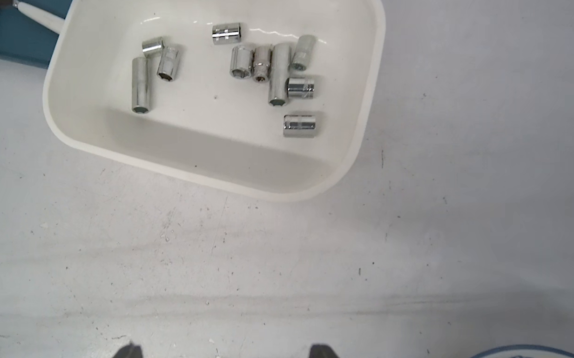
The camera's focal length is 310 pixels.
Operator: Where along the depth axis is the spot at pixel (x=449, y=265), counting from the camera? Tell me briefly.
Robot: Its depth is about 255 millimeters.
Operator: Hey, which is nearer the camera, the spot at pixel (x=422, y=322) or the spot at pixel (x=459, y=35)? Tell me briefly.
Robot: That would be the spot at pixel (x=422, y=322).
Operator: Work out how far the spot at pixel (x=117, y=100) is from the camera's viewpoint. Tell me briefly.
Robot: 285 millimeters from the camera.
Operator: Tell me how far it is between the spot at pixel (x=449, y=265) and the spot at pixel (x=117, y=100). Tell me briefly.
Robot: I get 314 millimeters.
